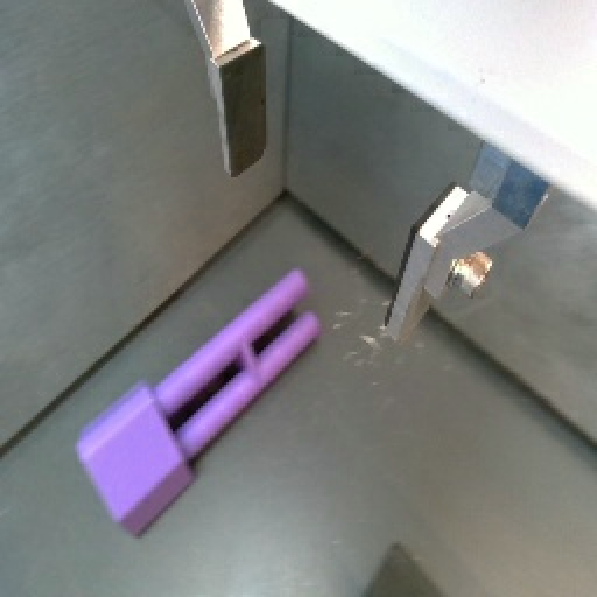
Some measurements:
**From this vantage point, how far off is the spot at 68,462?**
About 9.3 inches

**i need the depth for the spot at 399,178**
About 10.8 inches

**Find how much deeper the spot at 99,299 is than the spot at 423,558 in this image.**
About 2.6 inches

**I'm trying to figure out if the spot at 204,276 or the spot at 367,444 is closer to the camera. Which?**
The spot at 367,444

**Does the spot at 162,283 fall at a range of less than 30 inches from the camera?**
Yes

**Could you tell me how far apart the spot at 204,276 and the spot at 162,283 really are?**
About 1.4 inches

